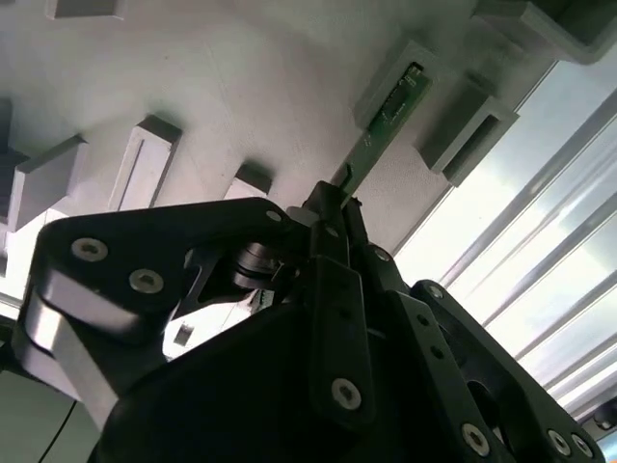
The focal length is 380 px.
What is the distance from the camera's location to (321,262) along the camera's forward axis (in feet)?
0.32

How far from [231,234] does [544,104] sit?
151 mm

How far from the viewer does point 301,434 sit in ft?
0.20

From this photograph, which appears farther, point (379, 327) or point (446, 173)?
point (446, 173)

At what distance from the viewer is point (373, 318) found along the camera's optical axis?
106mm

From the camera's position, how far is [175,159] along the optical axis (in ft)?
0.59

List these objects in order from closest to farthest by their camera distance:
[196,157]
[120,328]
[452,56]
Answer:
[120,328], [452,56], [196,157]

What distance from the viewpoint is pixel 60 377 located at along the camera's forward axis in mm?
78

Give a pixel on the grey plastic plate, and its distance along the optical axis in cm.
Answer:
(242, 87), 16.3 cm

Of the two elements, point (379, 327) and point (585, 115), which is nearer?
point (379, 327)

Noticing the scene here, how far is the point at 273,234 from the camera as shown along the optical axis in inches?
4.57

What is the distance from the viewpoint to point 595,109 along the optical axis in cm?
16.7

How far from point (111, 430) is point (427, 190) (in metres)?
0.16

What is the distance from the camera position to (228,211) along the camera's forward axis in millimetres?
111

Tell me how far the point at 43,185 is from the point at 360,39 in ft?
0.48

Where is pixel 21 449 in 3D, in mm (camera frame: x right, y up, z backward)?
(-952, -735, -1262)

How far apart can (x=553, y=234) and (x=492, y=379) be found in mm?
136

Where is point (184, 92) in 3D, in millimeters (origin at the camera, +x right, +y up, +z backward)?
(-53, 59, -164)
